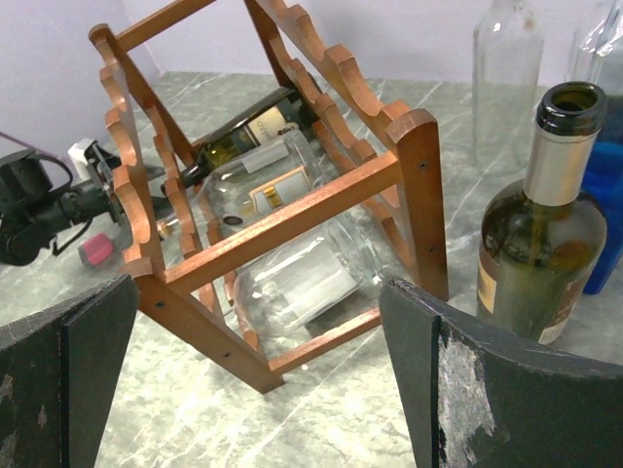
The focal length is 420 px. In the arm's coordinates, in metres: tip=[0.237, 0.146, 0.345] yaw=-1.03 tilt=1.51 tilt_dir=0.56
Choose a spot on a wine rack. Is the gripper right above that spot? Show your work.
Wine rack: pixel (391, 180)
Going straight down, the gripper lands at: (386, 449)
Gap right in the picture ≈ 0.054 m
Gap up in the picture ≈ 0.125 m
Picture right, in the arm's axes = (cos(yaw), sin(yaw)) = (cos(-1.03), sin(-1.03)) = (0.515, -0.857)
Picture up, in the arm's axes = (-sin(yaw), cos(yaw)) = (0.857, 0.515)
Move = gap right × picture right + gap up × picture up = 0.054 × (0.515, -0.857) + 0.125 × (0.857, 0.515) = (0.135, 0.018) m
New position = tip + move = (0.237, 0.146) + (0.135, 0.018) = (0.372, 0.164) m
Distance to move = √(0.135² + 0.018²) = 0.136 m
Lined up (within 0.02 m)? 0.136 ≥ 0.02, so no
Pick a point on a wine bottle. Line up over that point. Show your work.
Wine bottle: pixel (543, 221)
Going straight down, the gripper lands at: (386, 449)
Gap right in the picture ≈ 0.139 m
Gap up in the picture ≈ 0.087 m
Picture right, in the arm's axes = (cos(yaw), sin(yaw)) = (cos(-1.03), sin(-1.03)) = (0.515, -0.857)
Picture up, in the arm's axes = (-sin(yaw), cos(yaw)) = (0.857, 0.515)
Move = gap right × picture right + gap up × picture up = 0.139 × (0.515, -0.857) + 0.087 × (0.857, 0.515) = (0.146, -0.074) m
New position = tip + move = (0.237, 0.146) + (0.146, -0.074) = (0.383, 0.072) m
Distance to move = √(0.146² + (-0.074)²) = 0.164 m
Lined up before moving (within 0.02 m)? 0.164 ≥ 0.02, so no
